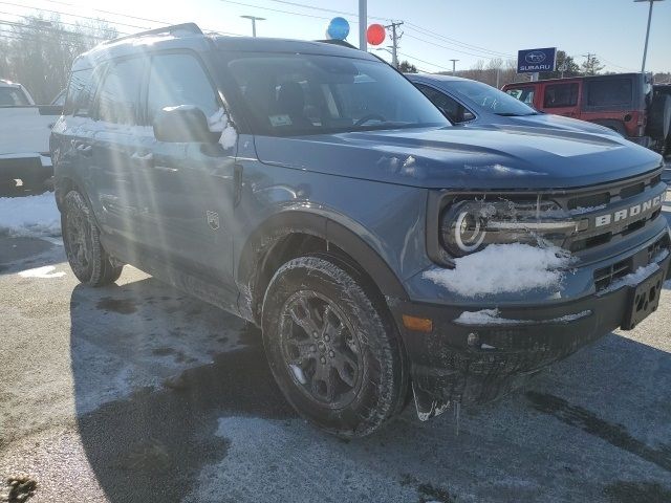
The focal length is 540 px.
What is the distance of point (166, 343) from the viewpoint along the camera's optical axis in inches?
145

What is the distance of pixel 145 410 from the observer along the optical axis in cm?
282

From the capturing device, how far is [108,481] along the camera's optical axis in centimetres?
227

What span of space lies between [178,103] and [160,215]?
2.32 feet

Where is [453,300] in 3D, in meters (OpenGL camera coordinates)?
(0.43, -0.18, -1.96)

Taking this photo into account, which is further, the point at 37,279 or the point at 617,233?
the point at 37,279

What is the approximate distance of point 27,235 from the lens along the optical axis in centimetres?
717

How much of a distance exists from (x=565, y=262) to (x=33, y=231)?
290 inches

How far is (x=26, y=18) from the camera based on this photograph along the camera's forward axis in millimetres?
40344

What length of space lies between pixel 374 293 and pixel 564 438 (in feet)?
3.91

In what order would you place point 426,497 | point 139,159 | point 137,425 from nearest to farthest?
point 426,497
point 137,425
point 139,159

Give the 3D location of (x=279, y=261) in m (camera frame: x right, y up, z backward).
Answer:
(-0.29, -0.05, -2.76)

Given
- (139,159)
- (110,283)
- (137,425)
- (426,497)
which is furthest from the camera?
(110,283)

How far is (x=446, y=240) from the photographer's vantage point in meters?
2.01

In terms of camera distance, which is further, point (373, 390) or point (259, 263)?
point (259, 263)

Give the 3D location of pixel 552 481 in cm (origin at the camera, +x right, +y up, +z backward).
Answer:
(90, -96, -224)

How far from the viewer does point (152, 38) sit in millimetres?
3750

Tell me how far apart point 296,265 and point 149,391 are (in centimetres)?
123

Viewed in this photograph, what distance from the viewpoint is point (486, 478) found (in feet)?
7.47

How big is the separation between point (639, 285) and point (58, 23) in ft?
163

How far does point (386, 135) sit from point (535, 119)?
455 centimetres

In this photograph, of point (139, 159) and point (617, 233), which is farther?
point (139, 159)

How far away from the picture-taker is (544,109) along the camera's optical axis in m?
12.1
